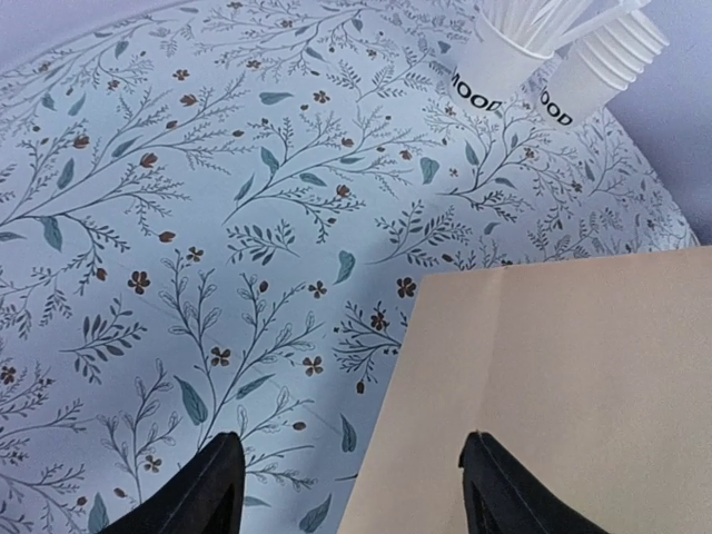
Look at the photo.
The range from the camera to the point at 552,453 is 5in.
The direct distance between the point at 152,397 and the point at 68,511 works out to 4in.
Taking depth into account, the point at 220,396 and the point at 233,45 are 13in apart.
The point at 525,392 and the point at 181,371 are 8in apart.
The photo places the point at 68,511 at a depth of 6in.
